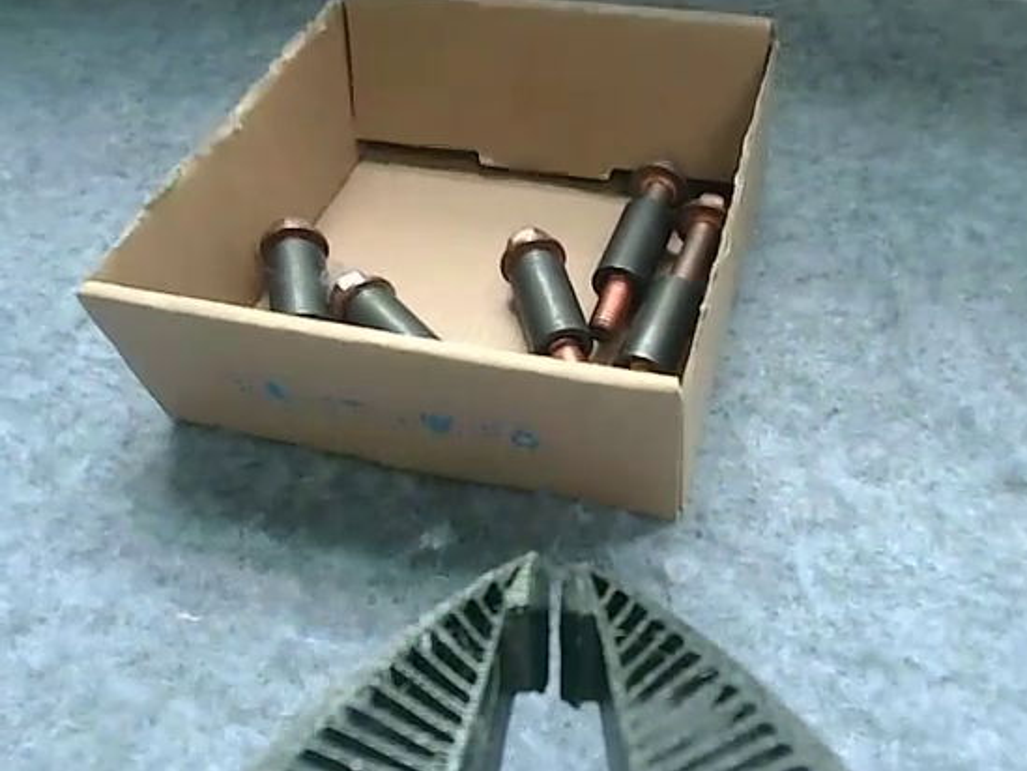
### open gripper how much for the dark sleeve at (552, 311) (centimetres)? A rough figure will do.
around 2 cm

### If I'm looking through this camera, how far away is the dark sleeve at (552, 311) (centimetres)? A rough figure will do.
around 24 cm

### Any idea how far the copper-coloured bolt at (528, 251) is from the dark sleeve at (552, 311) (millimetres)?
around 27 mm

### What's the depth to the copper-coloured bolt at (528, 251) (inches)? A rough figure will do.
around 10 in

